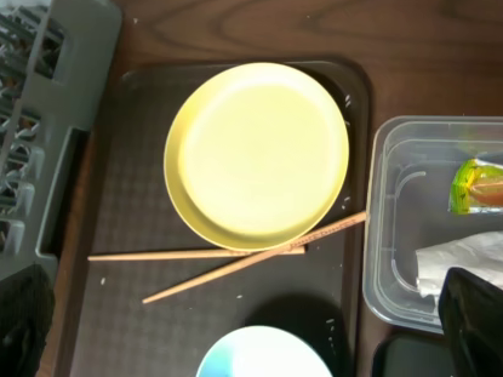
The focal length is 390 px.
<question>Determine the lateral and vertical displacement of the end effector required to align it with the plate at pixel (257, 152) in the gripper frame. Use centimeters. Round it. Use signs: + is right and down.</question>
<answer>1, 9</answer>
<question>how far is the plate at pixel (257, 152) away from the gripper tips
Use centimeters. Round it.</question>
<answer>30</answer>
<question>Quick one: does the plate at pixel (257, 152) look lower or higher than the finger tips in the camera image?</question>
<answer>higher</answer>
